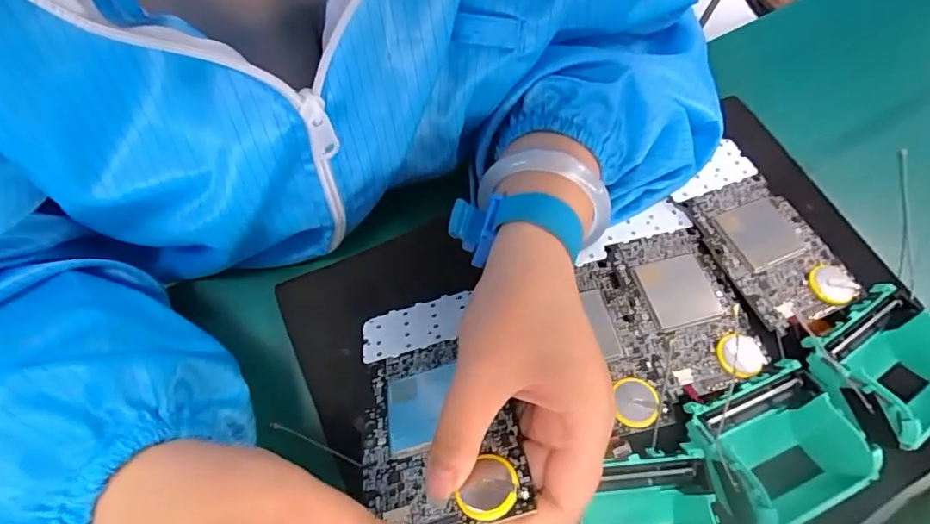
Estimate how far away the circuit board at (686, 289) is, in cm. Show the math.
Endpoints: (633, 217), (739, 380)
True size ≈ 11.1 cm
Size in the image = sqrt((739 - 633)^2 + (380 - 217)^2) = 194 px
Focal length ≈ 500 px
Distance from the camera = focal length * true size / size in the image = 500 * 11.1 / 194 = 28.6 cm
